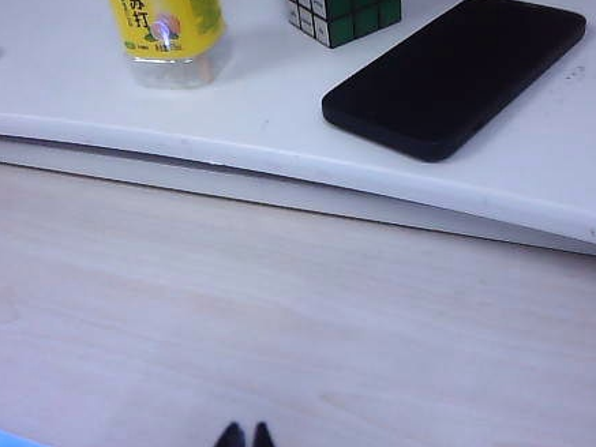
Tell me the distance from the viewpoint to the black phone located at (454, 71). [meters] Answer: The depth is 0.343 meters.
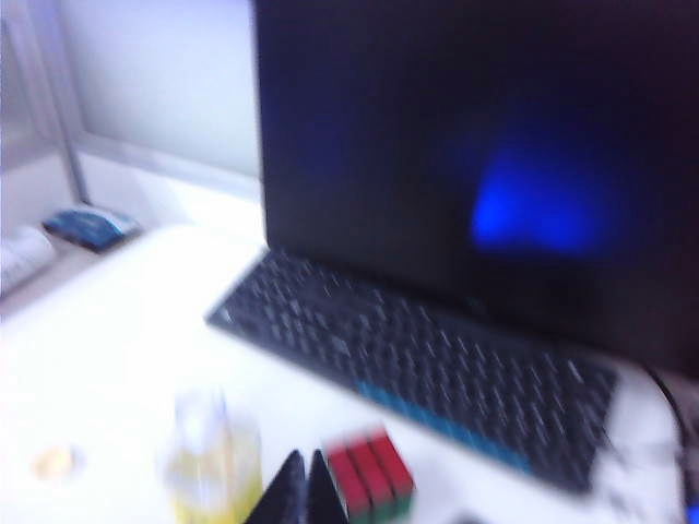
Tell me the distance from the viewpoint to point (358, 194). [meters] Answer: The depth is 0.532 meters.
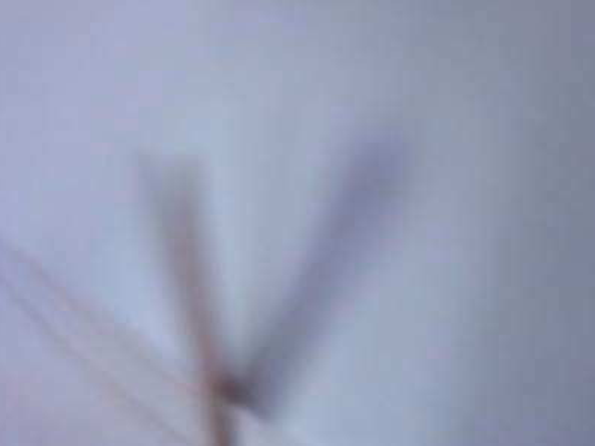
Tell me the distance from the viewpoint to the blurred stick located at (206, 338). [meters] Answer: The depth is 0.168 meters.
